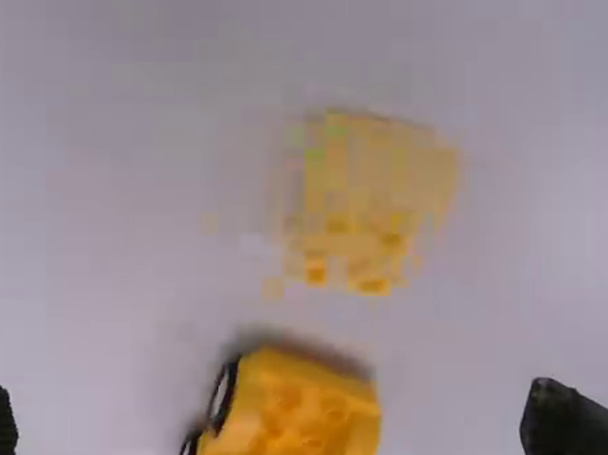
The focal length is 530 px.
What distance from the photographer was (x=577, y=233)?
0.178m

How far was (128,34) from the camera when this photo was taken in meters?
0.139

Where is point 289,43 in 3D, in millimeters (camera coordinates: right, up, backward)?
(-4, 50, -142)

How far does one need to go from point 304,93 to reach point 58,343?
137 millimetres

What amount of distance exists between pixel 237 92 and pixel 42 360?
13.8cm

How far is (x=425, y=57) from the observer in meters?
0.145

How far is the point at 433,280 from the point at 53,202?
0.428 feet

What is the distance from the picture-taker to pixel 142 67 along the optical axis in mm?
144

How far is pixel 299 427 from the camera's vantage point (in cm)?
19.7

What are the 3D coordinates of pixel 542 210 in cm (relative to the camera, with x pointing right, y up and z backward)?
(7.5, 0.5, -17.3)

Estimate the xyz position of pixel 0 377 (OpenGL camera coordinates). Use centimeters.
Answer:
(-12.6, -6.2, -21.0)

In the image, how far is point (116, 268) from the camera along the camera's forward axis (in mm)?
181

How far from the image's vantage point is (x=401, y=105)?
0.153m

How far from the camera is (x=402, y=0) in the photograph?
0.137 meters

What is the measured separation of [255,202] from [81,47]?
0.223 feet

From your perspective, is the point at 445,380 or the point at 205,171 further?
the point at 445,380

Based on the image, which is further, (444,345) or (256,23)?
(444,345)

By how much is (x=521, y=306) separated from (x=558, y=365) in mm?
36

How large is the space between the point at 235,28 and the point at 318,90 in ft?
0.094

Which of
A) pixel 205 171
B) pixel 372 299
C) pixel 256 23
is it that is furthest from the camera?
pixel 372 299

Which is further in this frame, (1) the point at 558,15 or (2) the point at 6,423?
(1) the point at 558,15

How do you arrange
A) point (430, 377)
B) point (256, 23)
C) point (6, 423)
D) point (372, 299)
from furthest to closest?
point (430, 377) → point (372, 299) → point (256, 23) → point (6, 423)

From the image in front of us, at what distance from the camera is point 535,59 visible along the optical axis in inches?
5.78
